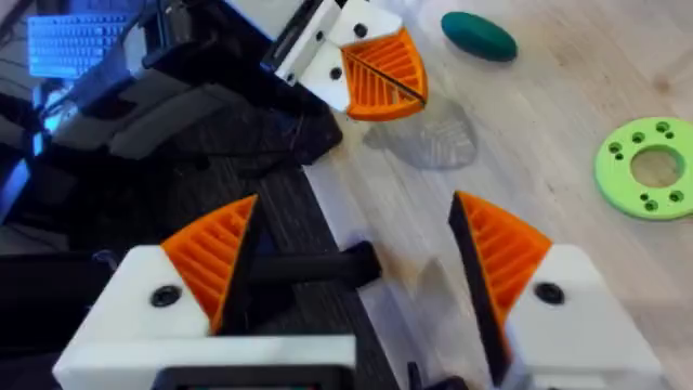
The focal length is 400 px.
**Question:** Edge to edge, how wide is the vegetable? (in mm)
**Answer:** 38 millimetres

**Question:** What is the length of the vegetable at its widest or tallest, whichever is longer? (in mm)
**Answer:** 93 millimetres

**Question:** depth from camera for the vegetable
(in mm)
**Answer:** 418 millimetres

